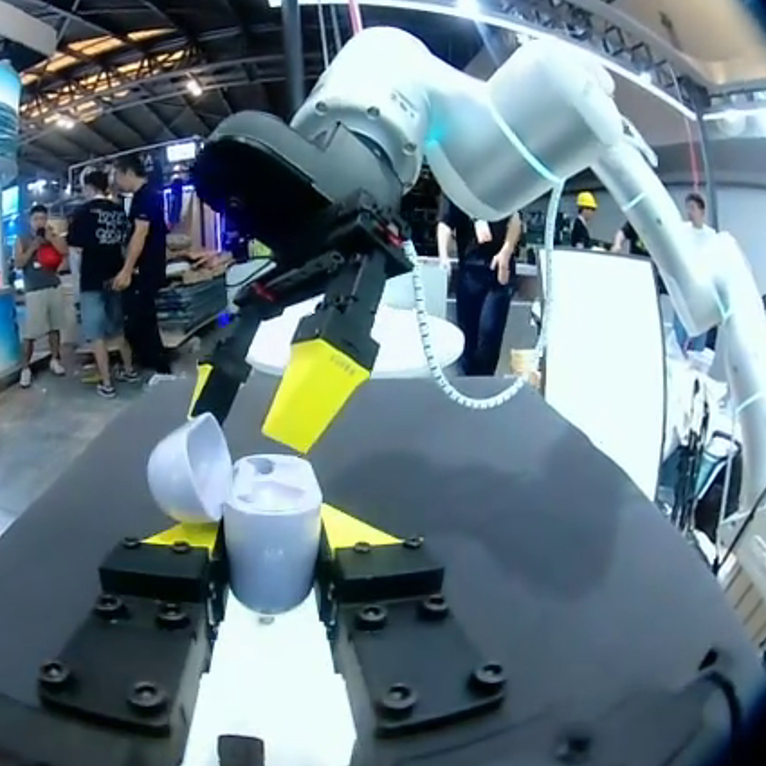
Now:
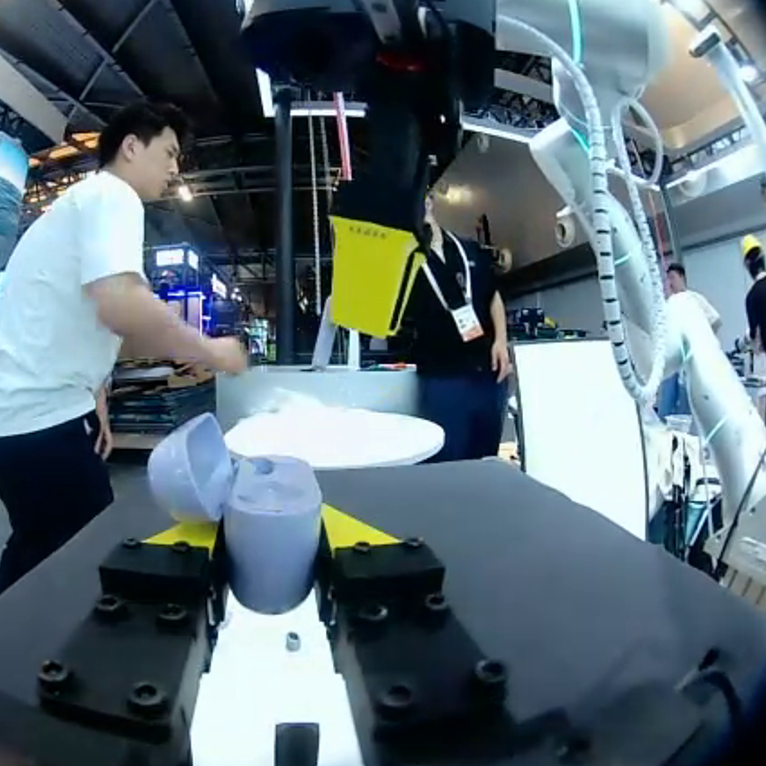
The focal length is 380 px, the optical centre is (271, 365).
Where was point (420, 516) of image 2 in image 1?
[427, 449]
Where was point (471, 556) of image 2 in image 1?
[475, 510]
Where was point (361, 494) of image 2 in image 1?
[366, 416]
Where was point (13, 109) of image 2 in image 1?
out of view
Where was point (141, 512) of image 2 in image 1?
[131, 440]
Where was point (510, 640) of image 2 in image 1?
[497, 635]
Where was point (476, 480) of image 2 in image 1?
[490, 414]
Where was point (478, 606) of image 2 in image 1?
[472, 583]
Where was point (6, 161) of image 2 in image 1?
out of view
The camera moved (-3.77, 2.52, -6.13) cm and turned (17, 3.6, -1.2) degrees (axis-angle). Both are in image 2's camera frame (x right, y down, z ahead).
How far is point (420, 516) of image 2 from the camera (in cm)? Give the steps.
Match in image 1: (427, 449)
Lens distortion: too large to triangulate
Depth ≈ 43.8 cm
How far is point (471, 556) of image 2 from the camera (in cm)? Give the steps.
Match in image 1: (475, 510)
Lens distortion: too large to triangulate
Depth ≈ 32.1 cm
